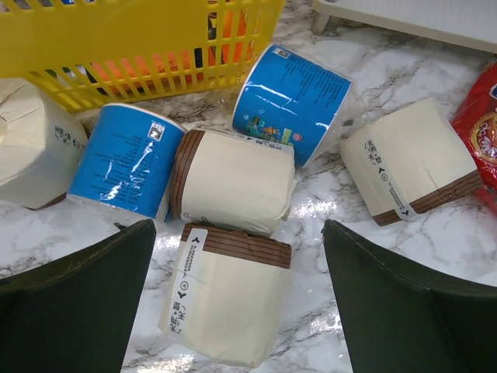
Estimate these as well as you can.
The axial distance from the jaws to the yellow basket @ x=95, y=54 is 21 centimetres.
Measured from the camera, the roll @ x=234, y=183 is 29 centimetres away.
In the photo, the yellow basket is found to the left of the gripper.
